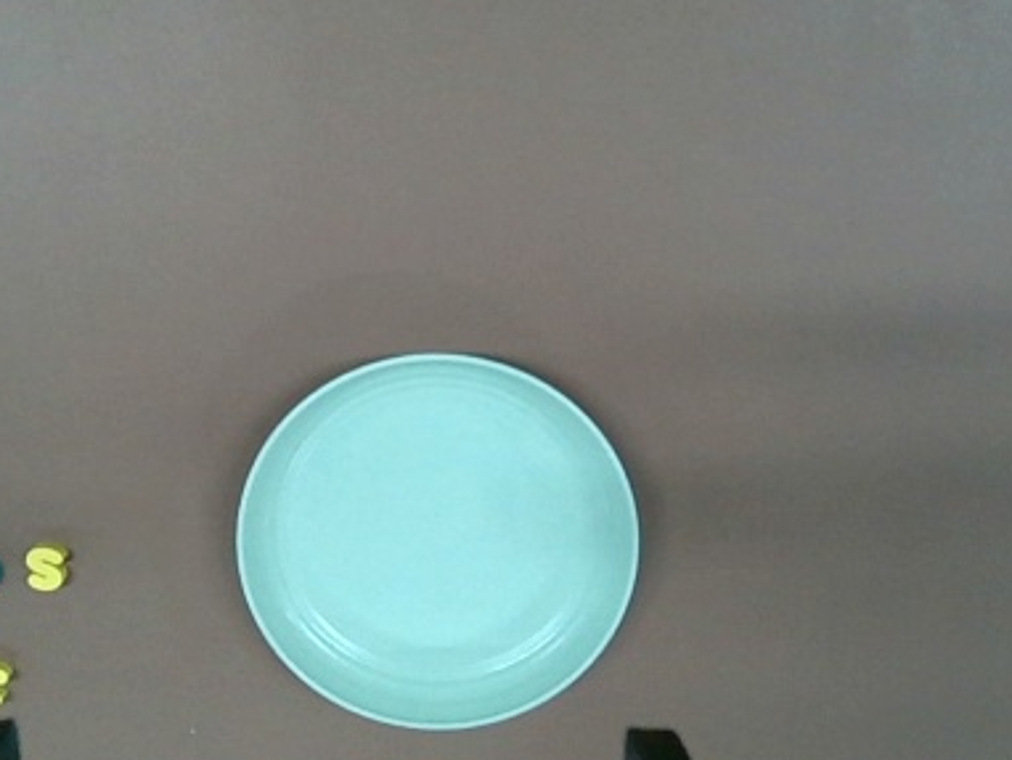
**Before I do anything, I need to know how wide the blue plate is. Answer in cm.**
19.7

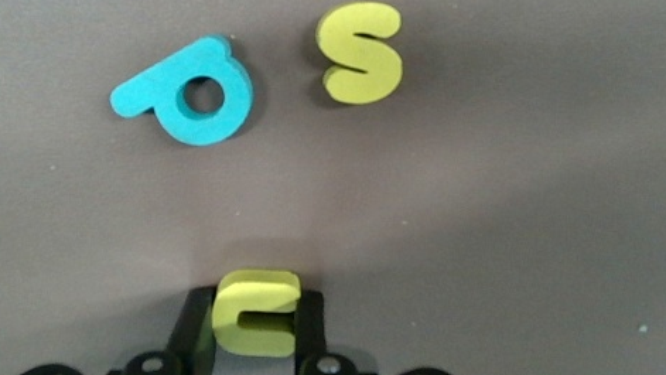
**Before I do anything, I need to know how wide the yellow letter seen at 366,74 is. Answer in cm.**
1.7

